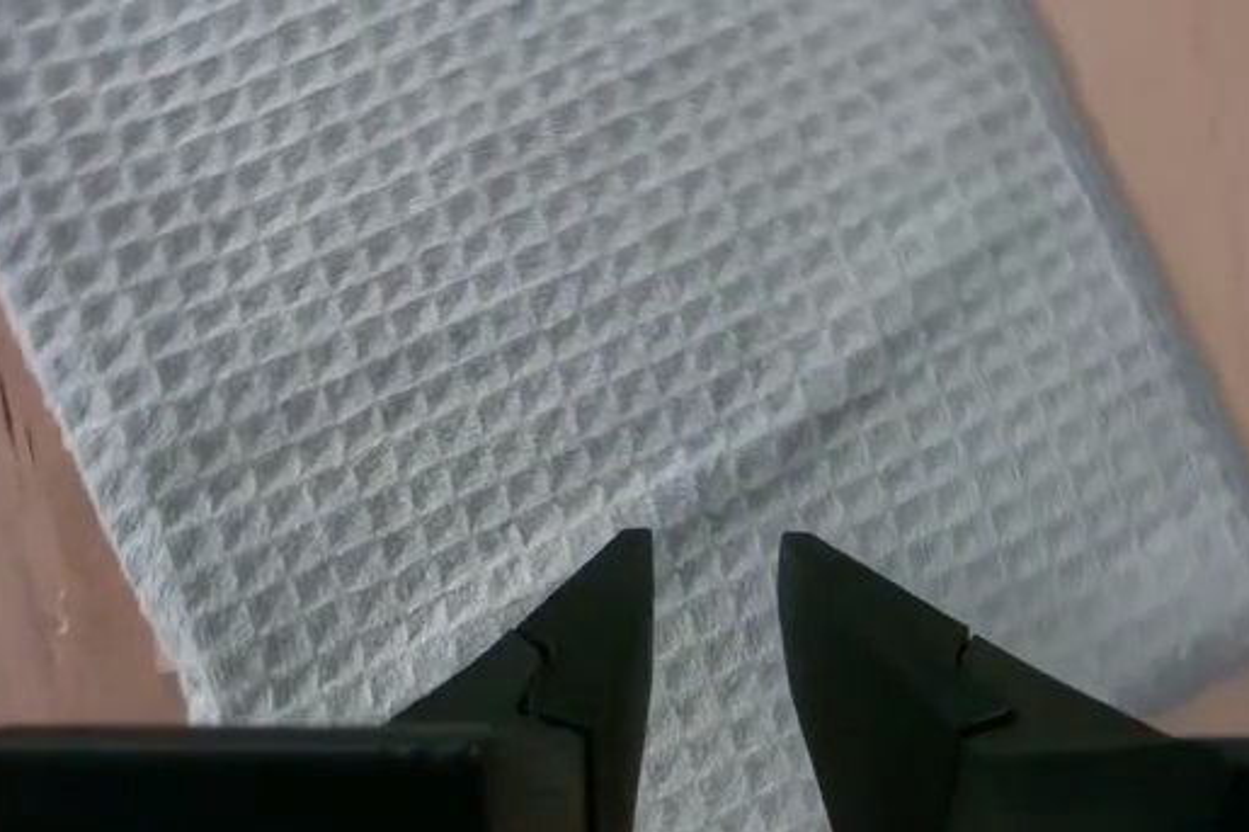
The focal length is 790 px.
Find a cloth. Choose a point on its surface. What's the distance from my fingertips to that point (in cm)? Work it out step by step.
Where the fingertips would meet: pixel (722, 583), depth ≈ 11.0 cm
Cloth: pixel (488, 277), depth ≈ 14.0 cm
Ahead = object depth - fingertip depth = 14.0 - 11.0 = 3.0 cm
Right of the fingertips ≈ -3.9 cm
Down from the fingertips ≈ -4.9 cm
Total distance = sqrt(ahead^2 + right^2 + down^2) = sqrt(3.0^2 + (-3.9)^2 + (-4.9)^2) = 6.9 cm
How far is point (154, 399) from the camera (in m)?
0.133
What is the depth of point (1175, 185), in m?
0.145
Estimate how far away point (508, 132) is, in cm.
14.3
